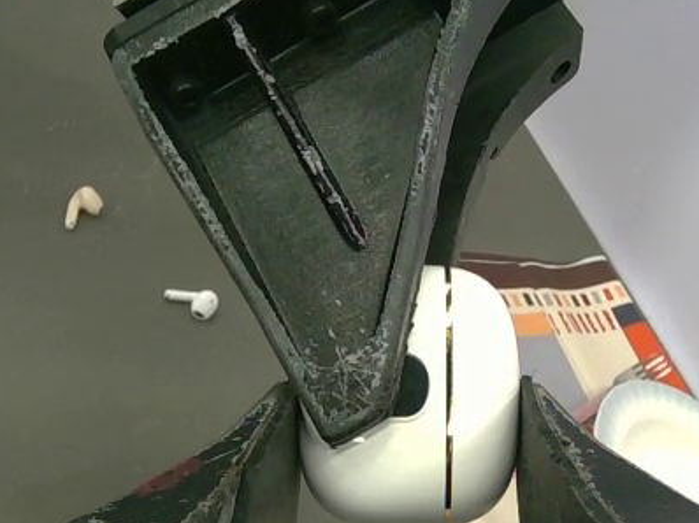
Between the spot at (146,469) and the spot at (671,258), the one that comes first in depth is the spot at (146,469).
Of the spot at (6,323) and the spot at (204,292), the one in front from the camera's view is the spot at (6,323).
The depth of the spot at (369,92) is 138 mm.
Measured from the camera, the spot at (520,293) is 617 mm away.
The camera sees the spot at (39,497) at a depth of 334 mm.
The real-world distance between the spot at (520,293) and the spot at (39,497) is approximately 421 mm.
